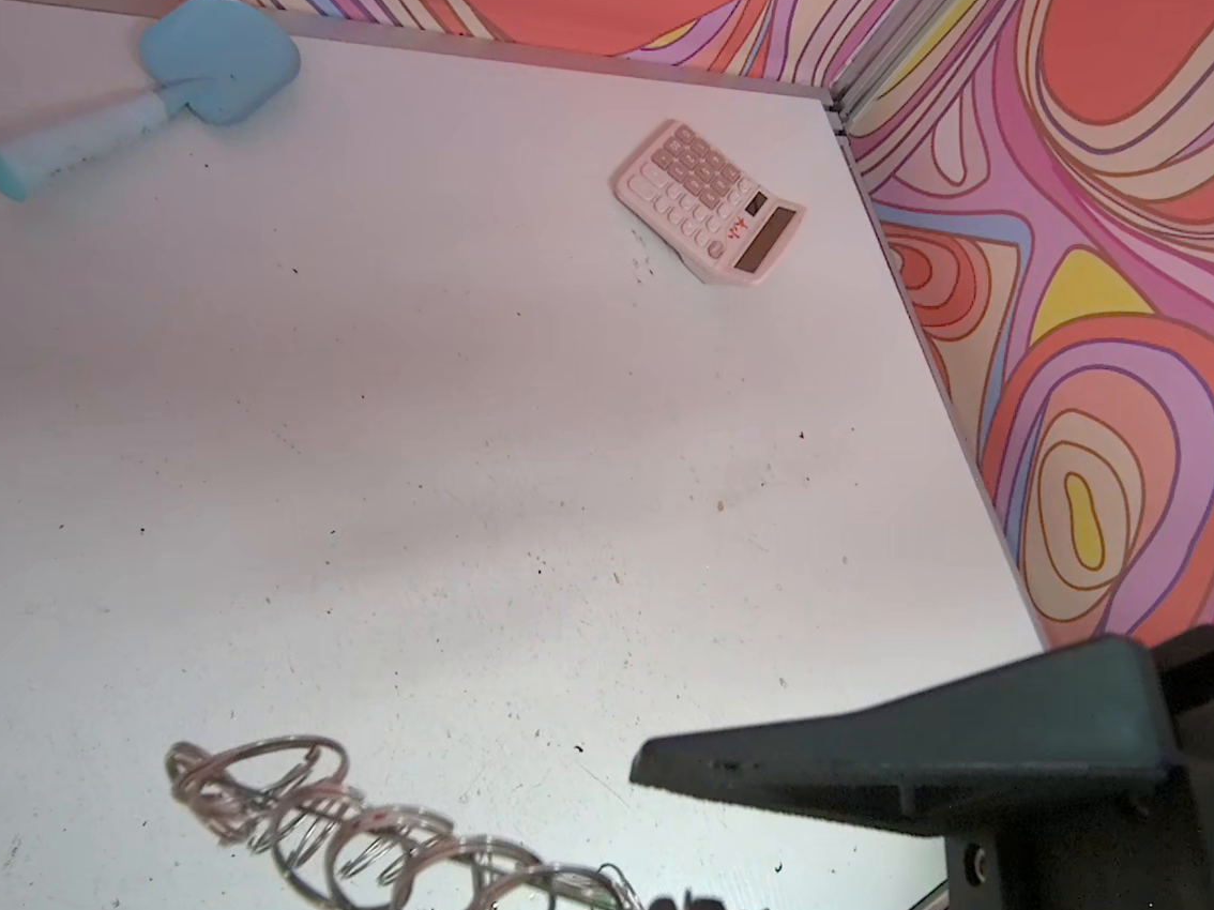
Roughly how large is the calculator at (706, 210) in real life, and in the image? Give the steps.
Physical span ≈ 14.9 cm
Opposite edges: (632, 159), (778, 260)
Span in the image = √((778 - 632)² + (260 - 159)²) = 178 px
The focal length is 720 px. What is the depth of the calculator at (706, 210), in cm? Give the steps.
Distance = focal length × physical span / span in the image = 720 × 14.9 / 178 = 60.3 cm
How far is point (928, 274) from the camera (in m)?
0.82
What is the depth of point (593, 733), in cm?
47.0
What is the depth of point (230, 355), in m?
0.42
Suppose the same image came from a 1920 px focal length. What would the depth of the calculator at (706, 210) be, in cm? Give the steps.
Distance = focal length × physical span / span in the image = 1920 × 14.9 / 178 = 160.7 cm
